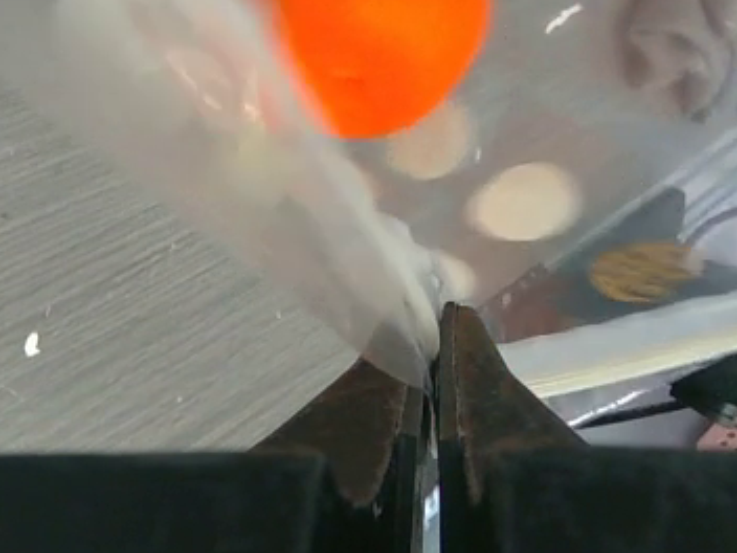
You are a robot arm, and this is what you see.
Quick one: depth of pixel x=72, y=386?
Answer:
32.1 centimetres.
Which of pixel x=696, y=526 and pixel x=484, y=378 is at the front, depth-wise?
Answer:
Pixel x=696, y=526.
Give me the range from the camera to pixel x=622, y=212.
Answer:
56.3 centimetres.
Give the 3D distance separating pixel x=484, y=378 and pixel x=72, y=386.
Answer:
25.3 centimetres.
Estimate how far pixel x=622, y=212 lies from pixel x=696, y=526 in the physical scene.
Answer:
55.9 centimetres.
distance camera pixel x=114, y=315
Answer:
32.1 centimetres.
